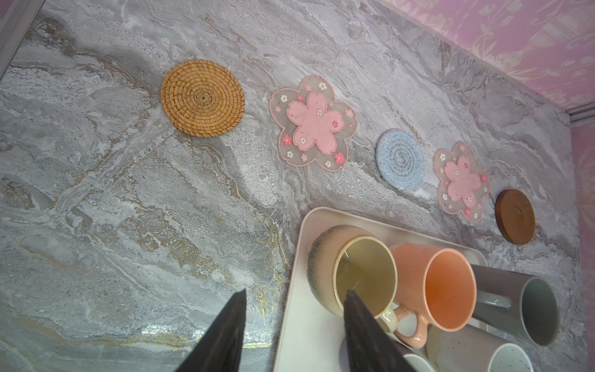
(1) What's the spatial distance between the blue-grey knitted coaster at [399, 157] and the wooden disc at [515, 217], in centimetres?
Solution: 31.5 cm
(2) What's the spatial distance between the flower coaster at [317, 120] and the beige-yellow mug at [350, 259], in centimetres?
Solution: 20.7 cm
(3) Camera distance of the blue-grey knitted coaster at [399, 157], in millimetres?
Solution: 379 mm
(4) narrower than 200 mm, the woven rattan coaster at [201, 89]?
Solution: Yes
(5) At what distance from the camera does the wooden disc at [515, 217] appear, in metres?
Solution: 0.449 m
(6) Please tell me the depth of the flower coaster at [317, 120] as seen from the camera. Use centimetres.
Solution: 34.3 cm
